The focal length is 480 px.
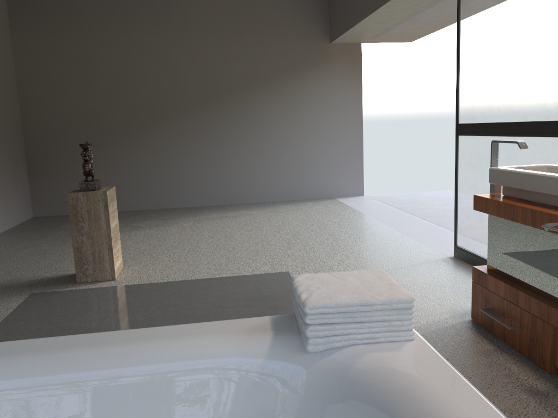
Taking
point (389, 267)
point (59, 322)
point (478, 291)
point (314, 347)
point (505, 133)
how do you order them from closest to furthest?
point (314, 347)
point (478, 291)
point (59, 322)
point (505, 133)
point (389, 267)

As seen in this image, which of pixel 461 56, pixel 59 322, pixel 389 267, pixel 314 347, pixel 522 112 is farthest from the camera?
pixel 461 56

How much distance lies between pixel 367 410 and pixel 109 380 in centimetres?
70

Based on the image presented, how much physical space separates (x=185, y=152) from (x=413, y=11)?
3632mm

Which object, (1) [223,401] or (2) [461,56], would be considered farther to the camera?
(2) [461,56]

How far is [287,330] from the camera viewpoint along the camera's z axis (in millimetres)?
1460

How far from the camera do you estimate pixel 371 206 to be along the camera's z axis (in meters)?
6.57

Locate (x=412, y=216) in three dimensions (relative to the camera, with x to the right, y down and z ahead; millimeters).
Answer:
(1581, 151, 5733)

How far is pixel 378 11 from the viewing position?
5.25 m

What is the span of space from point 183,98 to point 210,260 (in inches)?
140

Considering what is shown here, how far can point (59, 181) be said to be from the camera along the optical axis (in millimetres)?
6913

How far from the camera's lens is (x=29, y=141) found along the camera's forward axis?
678 centimetres

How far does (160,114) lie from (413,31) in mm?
3695

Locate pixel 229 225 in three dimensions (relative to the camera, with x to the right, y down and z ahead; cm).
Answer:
(-59, 25, 569)

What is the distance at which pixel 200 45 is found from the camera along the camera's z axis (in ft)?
22.7

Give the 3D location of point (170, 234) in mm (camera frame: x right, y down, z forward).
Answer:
(-1196, 338, 5318)

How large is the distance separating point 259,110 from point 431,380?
6.33 metres

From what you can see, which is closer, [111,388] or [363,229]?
[111,388]

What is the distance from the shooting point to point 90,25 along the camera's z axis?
21.9ft

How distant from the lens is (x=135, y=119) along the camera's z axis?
6938 millimetres

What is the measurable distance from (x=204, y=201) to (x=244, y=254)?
3.06 m

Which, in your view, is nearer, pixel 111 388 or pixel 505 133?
pixel 111 388

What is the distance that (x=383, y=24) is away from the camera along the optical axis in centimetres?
592
